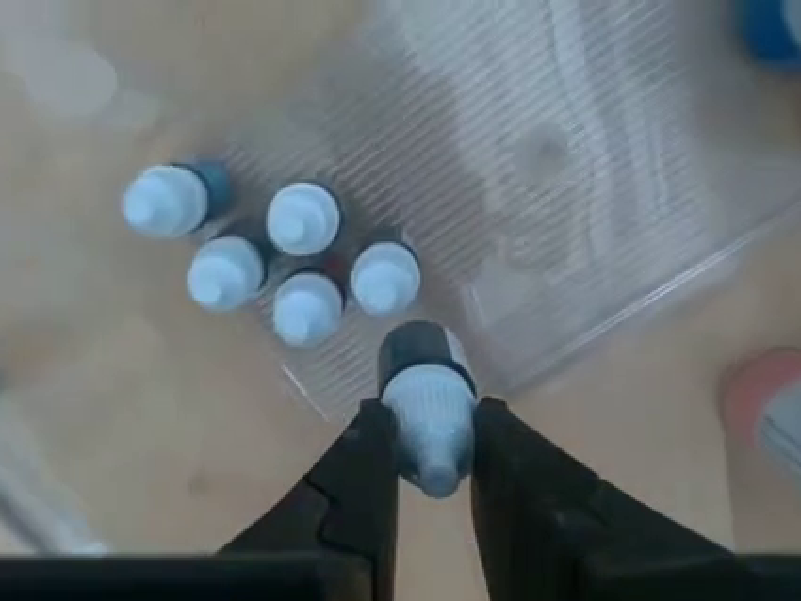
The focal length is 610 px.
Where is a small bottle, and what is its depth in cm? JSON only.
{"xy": [178, 194], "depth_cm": 14.5}
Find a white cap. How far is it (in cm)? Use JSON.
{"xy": [304, 208], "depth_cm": 14.3}
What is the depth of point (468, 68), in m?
0.169
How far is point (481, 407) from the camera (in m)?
0.102
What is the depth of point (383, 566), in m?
0.073
